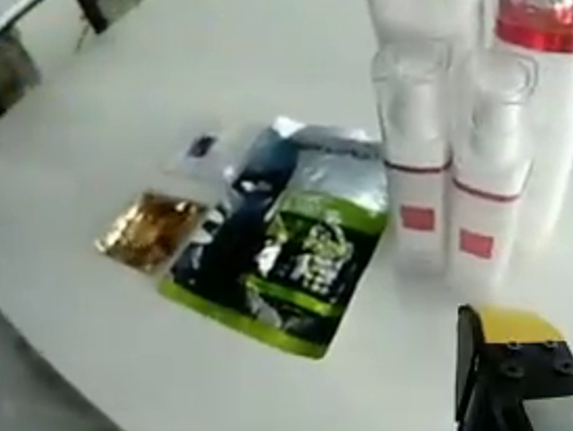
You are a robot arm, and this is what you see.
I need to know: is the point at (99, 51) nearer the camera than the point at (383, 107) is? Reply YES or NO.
NO.

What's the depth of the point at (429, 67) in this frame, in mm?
About 141 mm.

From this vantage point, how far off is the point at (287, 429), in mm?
About 191 mm.

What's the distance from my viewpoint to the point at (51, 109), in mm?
About 489 mm.

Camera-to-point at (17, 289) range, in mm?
About 293 mm.

